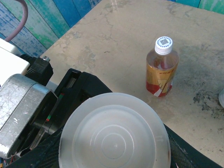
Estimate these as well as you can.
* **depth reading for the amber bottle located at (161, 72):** 27.6 cm.
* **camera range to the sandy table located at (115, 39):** 53.5 cm.
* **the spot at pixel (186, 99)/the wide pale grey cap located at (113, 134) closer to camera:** The wide pale grey cap located at (113, 134).
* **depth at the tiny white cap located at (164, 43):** 24.3 cm.
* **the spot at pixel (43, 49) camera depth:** 66.9 cm.
